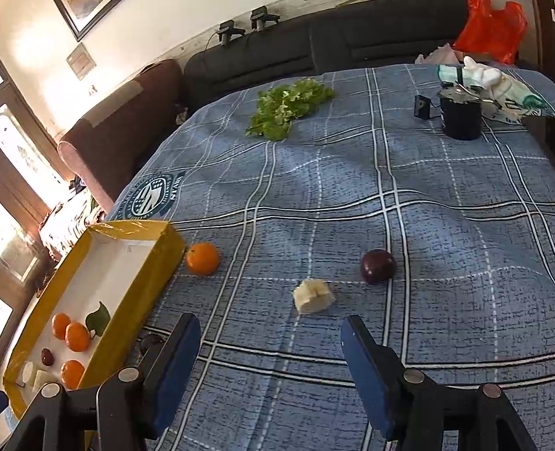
Which is closer to where the photo was taken from, the dark plum at (x=379, y=266) or the spot at (x=326, y=186)?
=> the dark plum at (x=379, y=266)
Need the farther of the pale cut fruit chunk at (x=313, y=296) and the spot at (x=315, y=34) from the camera.
=> the spot at (x=315, y=34)
Tell me how far into the scene the blue plaid cloth at (x=482, y=342) sits, measured from the camera.
=> ~0.145 m
